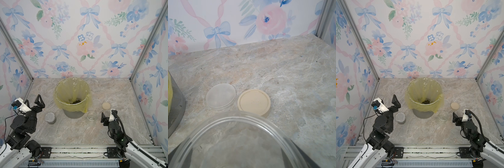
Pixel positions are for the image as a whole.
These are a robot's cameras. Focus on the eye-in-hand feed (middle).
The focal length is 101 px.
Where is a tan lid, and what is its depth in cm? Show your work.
Pixel: (254, 102)
Endpoints: (239, 96), (270, 106)
Apparent size = sqrt((270 - 239)**2 + (106 - 96)**2) = 33 px
Actual size ~ 8.0 cm
Depth = focal length * actual size / apparent size = 101 * 8.0 / 33 = 24.5 cm
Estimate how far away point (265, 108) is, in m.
0.227
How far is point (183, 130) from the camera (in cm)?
24.1
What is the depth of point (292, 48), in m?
0.434
